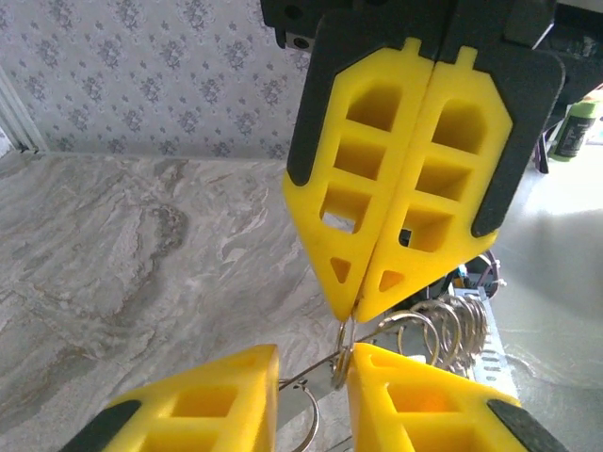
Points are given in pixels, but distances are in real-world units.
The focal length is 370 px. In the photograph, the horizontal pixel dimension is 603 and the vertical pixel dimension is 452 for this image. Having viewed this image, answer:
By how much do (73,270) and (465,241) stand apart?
550mm

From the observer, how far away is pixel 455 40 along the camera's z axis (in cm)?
7.7

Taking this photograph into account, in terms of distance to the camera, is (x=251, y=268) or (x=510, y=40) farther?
(x=251, y=268)

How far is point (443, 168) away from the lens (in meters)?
0.083

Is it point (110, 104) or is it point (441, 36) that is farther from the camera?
point (110, 104)

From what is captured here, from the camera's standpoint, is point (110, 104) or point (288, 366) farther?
point (110, 104)

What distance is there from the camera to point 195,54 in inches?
25.27

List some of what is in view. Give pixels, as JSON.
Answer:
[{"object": "keyring", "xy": [438, 325]}]

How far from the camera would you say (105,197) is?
2.014 feet

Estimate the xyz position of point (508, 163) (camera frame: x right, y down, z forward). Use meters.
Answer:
(0.044, -0.014, 0.080)

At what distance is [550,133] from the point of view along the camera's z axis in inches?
25.17

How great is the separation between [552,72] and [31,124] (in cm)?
94.6

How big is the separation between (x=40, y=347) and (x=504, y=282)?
56.8cm

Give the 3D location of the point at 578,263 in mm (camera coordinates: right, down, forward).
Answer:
(372, 50, 499)

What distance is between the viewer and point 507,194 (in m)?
0.081

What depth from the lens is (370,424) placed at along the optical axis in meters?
0.058

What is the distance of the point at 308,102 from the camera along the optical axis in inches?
3.23

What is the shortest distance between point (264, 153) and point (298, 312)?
415 millimetres
